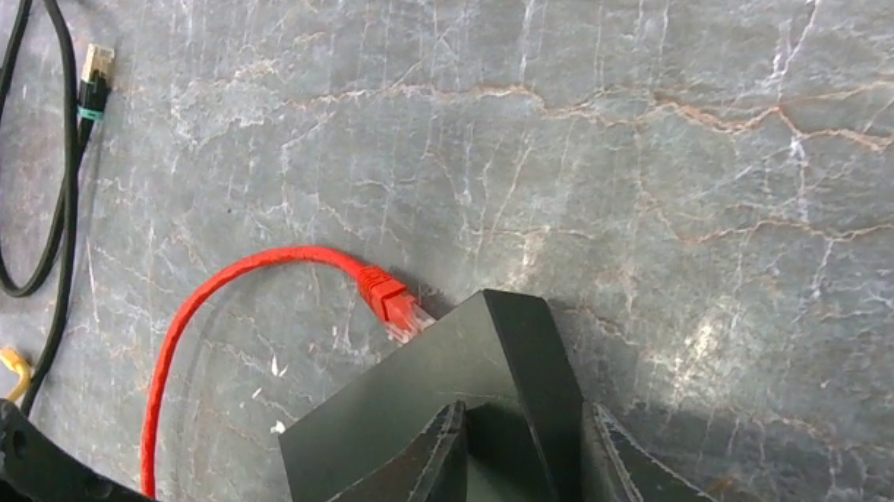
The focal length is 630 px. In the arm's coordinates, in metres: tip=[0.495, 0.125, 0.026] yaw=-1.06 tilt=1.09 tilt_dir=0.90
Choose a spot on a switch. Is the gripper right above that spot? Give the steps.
Switch: at (499, 341)
Where the gripper would land: (526, 415)
Offset right in the picture: about -0.001 m
Offset up in the picture: about 0.017 m
Picture right, in the arm's axes = (cos(yaw), sin(yaw)) = (cos(-1.06), sin(-1.06)) = (0.489, -0.872)
Picture up, in the arm's axes = (-sin(yaw), cos(yaw)) = (0.872, 0.489)
Move = offset right * picture right + offset up * picture up = -0.001 * (0.489, -0.872) + 0.017 * (0.872, 0.489) = (0.014, 0.009) m
Goal = tip + move = (0.495, 0.125) + (0.014, 0.009) = (0.509, 0.134) m
Distance to move = sqrt(0.014^2 + 0.009^2) = 0.017 m
Lined up (within 0.02 m)? 0.017 < 0.02, so yes
